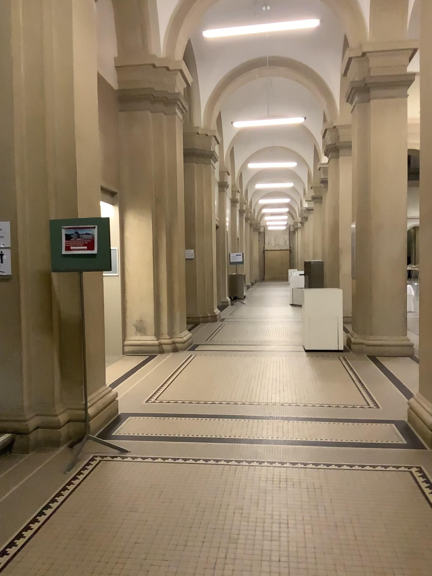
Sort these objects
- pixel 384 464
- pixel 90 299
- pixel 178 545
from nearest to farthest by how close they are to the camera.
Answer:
pixel 178 545 < pixel 384 464 < pixel 90 299

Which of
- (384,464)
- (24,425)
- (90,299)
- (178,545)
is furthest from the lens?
(90,299)

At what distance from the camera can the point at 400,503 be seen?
2.90 metres

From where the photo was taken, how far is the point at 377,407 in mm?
4599

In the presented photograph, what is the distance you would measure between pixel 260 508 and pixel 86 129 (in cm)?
331

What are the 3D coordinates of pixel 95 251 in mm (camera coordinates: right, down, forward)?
(-911, -278, 3687)

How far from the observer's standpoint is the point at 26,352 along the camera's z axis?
156 inches

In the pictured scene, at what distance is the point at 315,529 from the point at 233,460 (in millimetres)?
1003

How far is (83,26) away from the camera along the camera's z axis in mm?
4202

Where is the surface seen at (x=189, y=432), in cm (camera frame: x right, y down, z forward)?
(-22, 122, 414)

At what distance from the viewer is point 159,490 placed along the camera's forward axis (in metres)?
3.12

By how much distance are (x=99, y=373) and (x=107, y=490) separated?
4.01ft

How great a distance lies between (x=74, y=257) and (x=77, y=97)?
1474mm

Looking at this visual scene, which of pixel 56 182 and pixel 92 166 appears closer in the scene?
pixel 56 182

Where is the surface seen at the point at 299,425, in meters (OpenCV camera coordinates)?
(0.73, 1.20, 4.27)

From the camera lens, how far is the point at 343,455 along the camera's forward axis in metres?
3.60

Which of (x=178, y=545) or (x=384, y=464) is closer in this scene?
(x=178, y=545)

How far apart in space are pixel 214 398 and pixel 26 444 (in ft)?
6.12

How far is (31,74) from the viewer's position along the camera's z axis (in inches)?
154

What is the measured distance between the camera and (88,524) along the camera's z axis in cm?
273

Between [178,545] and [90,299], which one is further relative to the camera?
[90,299]

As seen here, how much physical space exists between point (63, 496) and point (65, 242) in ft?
5.83

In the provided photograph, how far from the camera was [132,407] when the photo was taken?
4.77 m
